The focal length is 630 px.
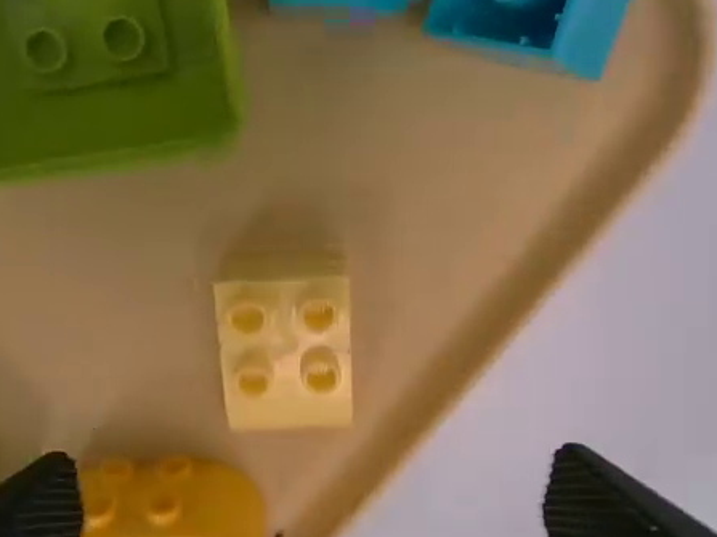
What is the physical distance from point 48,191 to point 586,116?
13.9 cm

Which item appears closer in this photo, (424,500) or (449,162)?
(449,162)

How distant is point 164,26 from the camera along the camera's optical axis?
126 mm

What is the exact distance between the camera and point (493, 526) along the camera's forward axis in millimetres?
200

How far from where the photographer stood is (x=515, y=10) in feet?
0.46

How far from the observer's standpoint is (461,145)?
161 mm

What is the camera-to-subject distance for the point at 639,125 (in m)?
0.16

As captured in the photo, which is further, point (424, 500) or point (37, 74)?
point (424, 500)

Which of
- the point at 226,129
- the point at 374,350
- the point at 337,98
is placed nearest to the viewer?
the point at 226,129

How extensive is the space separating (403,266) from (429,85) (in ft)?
0.15

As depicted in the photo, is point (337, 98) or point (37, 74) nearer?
point (37, 74)

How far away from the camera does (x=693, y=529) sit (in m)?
0.07

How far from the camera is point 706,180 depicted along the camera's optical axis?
0.17 m

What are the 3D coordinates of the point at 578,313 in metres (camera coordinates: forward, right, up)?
(0.181, 0.061, -0.012)

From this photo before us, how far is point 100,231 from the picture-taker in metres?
0.16

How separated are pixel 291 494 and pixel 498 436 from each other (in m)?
0.06

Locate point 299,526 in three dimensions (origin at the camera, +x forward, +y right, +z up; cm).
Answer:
(19.1, -1.8, -7.9)

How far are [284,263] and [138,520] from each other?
74mm

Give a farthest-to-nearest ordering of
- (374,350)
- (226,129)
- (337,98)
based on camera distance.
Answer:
(374,350) > (337,98) > (226,129)

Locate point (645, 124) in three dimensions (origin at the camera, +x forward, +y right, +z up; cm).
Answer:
(16.4, 7.3, 3.7)

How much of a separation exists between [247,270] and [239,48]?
54 millimetres

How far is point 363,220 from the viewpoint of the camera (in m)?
0.17

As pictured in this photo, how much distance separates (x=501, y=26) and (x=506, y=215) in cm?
4.9
